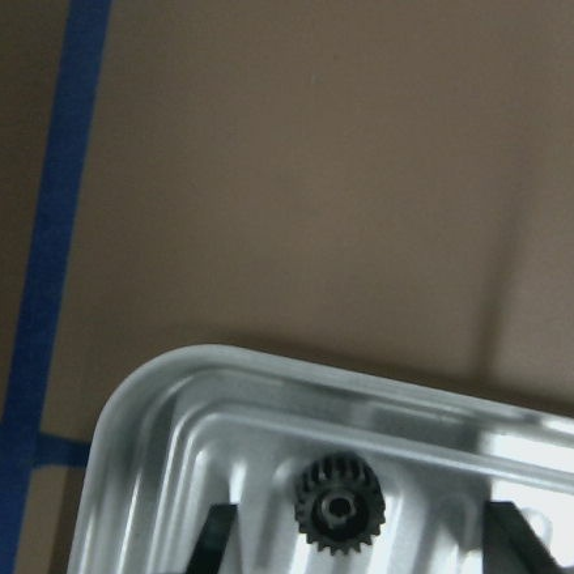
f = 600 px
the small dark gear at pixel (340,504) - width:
2.1 cm
